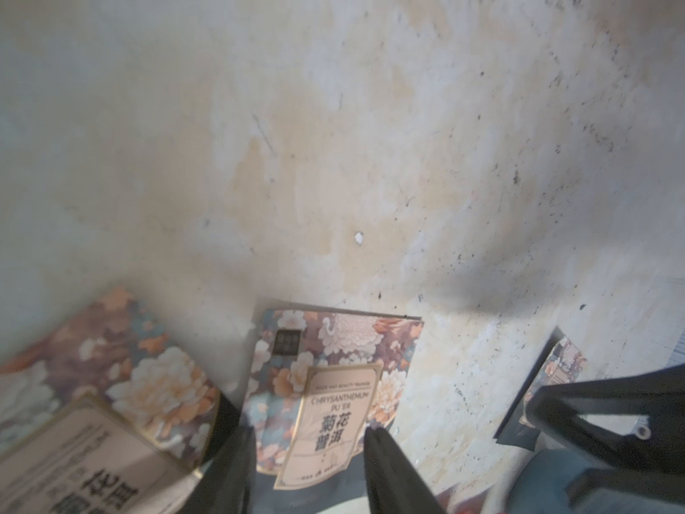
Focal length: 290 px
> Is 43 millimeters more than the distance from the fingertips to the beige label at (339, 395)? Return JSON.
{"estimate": true}
